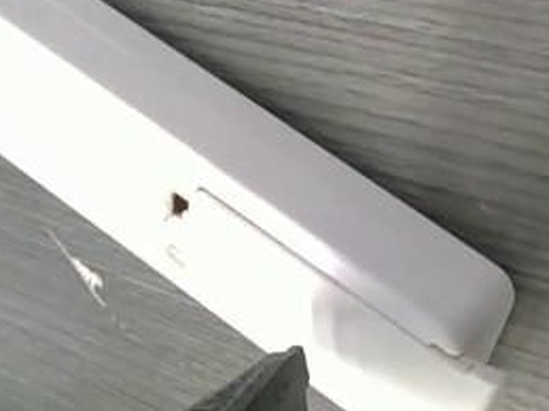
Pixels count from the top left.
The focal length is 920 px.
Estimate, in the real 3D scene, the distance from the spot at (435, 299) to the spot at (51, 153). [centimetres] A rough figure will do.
~8 centimetres.

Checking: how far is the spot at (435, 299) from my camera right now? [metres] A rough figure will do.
~0.14 metres.

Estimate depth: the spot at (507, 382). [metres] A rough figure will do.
~0.16 metres.

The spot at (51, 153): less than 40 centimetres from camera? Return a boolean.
True

